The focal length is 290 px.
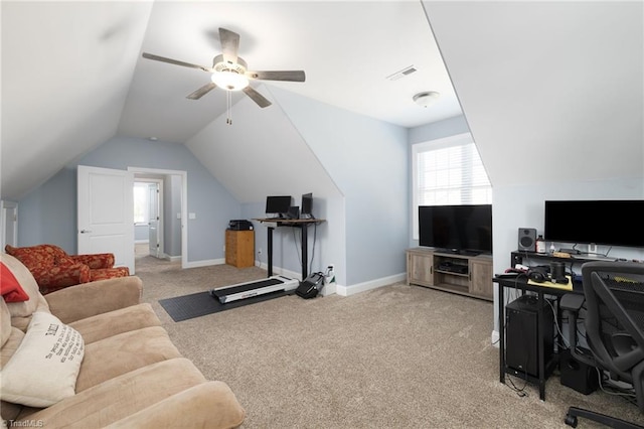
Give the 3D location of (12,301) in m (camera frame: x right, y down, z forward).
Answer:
(-1.65, 0.46, 1.56)

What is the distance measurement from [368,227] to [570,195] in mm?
2571

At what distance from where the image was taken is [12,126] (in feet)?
6.18

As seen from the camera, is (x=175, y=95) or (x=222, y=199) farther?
(x=222, y=199)

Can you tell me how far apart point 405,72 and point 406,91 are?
538 millimetres

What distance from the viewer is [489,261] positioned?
3900 mm

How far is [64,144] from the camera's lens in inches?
137

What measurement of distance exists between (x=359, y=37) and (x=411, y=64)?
28.1 inches

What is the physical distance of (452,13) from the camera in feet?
5.71

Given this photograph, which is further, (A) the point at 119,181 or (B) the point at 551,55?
(A) the point at 119,181

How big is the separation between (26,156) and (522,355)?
4412 mm

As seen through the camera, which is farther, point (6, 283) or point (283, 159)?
point (283, 159)

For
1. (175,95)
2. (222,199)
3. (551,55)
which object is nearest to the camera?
(551,55)

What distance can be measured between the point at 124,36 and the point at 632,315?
3.43 m

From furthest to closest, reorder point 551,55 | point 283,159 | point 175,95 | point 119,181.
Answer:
point 119,181
point 283,159
point 175,95
point 551,55

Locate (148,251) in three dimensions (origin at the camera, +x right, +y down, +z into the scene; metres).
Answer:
(-5.26, 1.11, 8.84)

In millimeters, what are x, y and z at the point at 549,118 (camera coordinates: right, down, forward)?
(1654, -697, 2117)

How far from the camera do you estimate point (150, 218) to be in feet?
27.7

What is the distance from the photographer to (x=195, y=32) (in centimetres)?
239

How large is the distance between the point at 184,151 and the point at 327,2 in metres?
5.35

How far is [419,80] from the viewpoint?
3.14 m

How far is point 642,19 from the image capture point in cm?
149

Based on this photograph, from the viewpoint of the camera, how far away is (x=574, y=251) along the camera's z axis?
2408 millimetres
